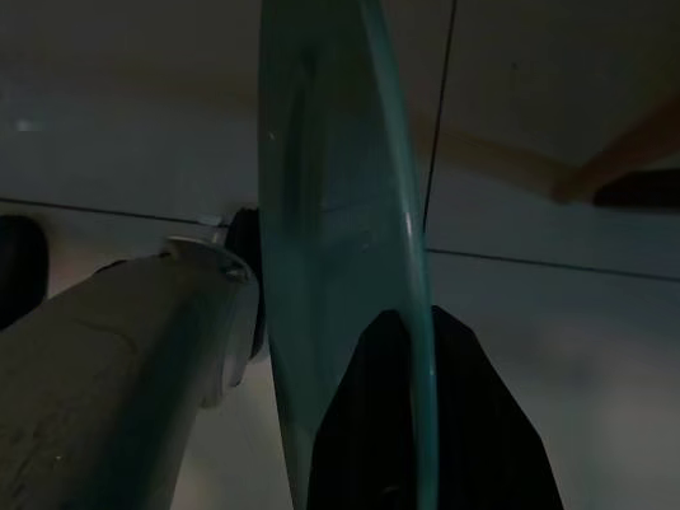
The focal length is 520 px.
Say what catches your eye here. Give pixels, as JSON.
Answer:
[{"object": "round green glass plate", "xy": [333, 224]}]

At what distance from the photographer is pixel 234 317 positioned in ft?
0.821

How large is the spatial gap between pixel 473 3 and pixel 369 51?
0.646 metres

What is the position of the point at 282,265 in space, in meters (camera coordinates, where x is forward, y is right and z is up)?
(0.216, -0.024, -0.004)

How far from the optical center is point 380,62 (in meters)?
0.083

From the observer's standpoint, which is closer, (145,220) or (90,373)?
(90,373)

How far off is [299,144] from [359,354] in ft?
0.346

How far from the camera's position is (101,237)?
624mm

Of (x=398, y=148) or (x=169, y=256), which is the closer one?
(x=398, y=148)

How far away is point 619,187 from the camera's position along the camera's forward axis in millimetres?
649

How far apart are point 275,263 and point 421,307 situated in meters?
0.163

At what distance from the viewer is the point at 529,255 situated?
67.2cm

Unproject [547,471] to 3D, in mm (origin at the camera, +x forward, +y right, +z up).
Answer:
(67, 28, -29)

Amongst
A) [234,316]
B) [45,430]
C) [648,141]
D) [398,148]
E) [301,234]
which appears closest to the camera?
[398,148]

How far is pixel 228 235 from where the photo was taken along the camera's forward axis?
0.634 m

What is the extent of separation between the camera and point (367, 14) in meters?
0.087

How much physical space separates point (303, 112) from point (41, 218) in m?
0.570

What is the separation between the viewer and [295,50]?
158 mm
